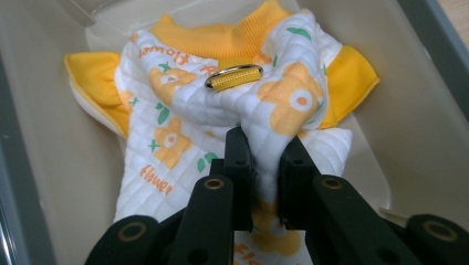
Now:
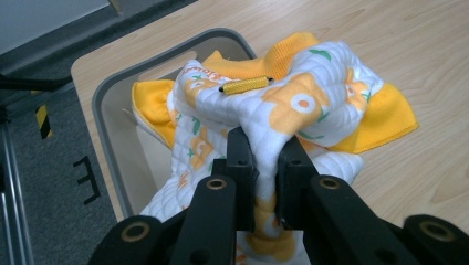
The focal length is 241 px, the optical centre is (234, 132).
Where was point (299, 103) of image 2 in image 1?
moved
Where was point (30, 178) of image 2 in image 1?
out of view
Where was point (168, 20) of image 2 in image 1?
out of view
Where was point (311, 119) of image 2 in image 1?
moved
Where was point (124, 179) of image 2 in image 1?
[28, 128]
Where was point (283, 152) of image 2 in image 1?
on the gripper
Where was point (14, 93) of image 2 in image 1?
out of view
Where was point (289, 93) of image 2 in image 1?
moved
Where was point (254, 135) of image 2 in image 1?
moved
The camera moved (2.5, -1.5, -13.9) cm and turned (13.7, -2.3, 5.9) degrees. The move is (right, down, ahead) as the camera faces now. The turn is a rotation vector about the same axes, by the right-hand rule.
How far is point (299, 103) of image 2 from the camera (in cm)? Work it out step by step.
Same point in image 1: it moved, so can't triangulate
Estimated depth ≈ 9.1 cm
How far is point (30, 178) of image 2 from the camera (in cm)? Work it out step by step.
Same point in image 1: out of view, so can't triangulate
Estimated depth ≈ 100.4 cm
